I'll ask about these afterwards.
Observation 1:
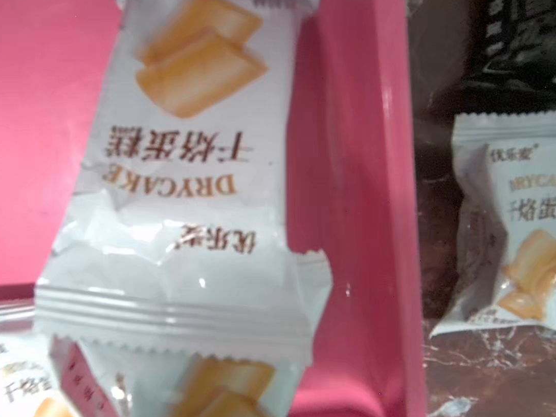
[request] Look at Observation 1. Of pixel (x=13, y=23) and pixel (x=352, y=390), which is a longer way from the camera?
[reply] pixel (x=352, y=390)
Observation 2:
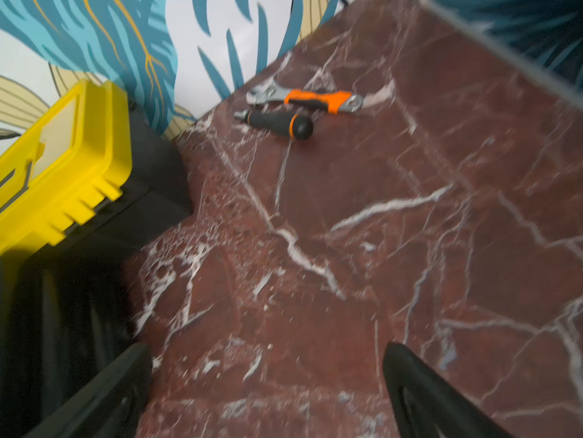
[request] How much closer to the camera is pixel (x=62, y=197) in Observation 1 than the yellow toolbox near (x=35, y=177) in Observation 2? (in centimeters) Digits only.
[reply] 14.8
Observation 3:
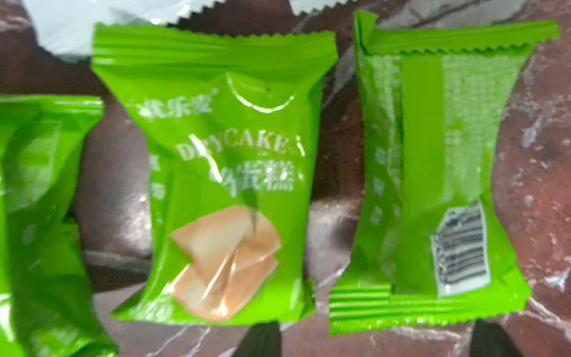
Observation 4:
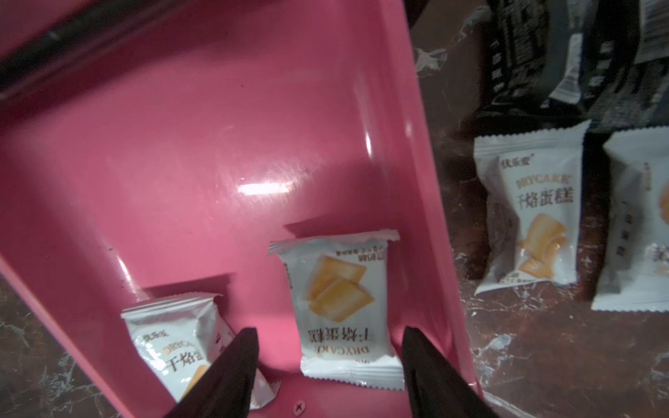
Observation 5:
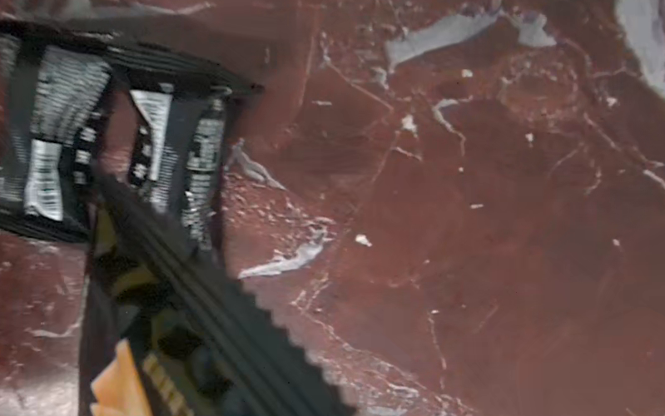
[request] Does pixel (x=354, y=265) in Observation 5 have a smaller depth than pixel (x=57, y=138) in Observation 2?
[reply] Yes
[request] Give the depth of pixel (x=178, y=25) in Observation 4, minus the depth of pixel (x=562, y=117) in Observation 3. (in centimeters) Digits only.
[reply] -3.5
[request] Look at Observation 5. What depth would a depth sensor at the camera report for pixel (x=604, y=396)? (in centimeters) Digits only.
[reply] 22.8
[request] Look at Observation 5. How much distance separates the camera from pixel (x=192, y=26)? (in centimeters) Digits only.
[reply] 19.9
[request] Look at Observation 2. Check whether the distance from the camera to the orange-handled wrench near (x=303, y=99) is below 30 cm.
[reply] No
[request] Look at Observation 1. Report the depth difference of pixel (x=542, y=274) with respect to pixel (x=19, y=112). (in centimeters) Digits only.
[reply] 4.6
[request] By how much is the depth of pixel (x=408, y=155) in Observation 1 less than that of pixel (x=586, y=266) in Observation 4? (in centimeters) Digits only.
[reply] 5.3
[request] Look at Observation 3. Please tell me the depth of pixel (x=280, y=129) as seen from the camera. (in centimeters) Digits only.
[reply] 11.1
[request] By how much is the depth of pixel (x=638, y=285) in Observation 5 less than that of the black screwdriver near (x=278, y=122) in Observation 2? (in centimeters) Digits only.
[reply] 13.2
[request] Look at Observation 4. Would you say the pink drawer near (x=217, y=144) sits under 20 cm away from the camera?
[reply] Yes
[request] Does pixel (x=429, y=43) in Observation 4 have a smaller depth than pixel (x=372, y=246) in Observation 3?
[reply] No
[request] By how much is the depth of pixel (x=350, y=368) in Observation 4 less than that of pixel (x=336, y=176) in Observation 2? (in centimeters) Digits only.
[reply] 20.6
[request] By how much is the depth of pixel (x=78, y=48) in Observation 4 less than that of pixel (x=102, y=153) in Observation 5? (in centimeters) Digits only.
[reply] 11.9
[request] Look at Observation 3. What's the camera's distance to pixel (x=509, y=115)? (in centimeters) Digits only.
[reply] 12.4
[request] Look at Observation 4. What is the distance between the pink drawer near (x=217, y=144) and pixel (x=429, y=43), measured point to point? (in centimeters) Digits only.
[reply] 14.1
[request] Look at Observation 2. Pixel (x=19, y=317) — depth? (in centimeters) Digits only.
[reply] 23.2
